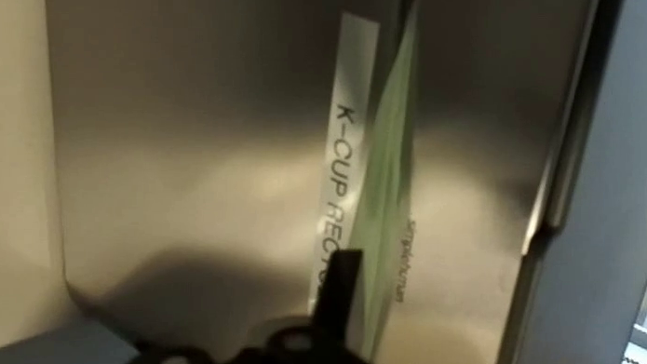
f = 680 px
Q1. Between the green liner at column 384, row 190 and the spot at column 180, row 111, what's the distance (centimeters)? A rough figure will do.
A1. 9 cm

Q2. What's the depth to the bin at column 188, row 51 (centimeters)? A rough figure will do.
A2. 23 cm

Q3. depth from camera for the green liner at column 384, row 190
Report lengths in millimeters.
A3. 190 mm

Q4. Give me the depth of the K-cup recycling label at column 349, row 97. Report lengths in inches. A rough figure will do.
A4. 8 in

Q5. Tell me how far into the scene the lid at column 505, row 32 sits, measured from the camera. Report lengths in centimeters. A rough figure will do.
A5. 16 cm

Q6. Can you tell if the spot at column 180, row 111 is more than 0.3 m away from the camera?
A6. no

